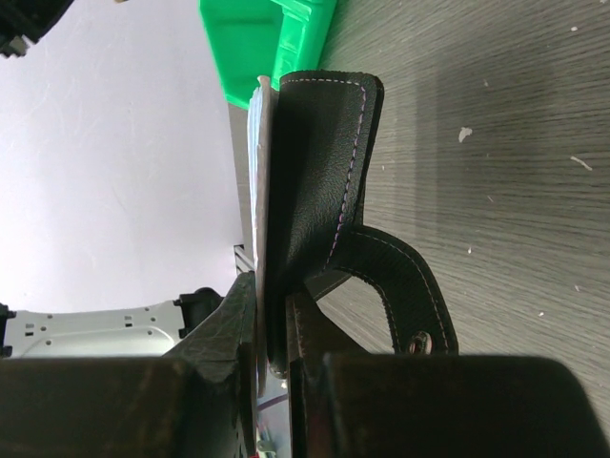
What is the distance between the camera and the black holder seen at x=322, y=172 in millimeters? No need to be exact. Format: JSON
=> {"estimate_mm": 114}
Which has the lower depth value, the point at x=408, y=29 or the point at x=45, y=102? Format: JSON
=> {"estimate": "point at x=408, y=29"}
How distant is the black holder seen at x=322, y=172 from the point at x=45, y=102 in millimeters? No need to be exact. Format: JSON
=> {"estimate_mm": 763}
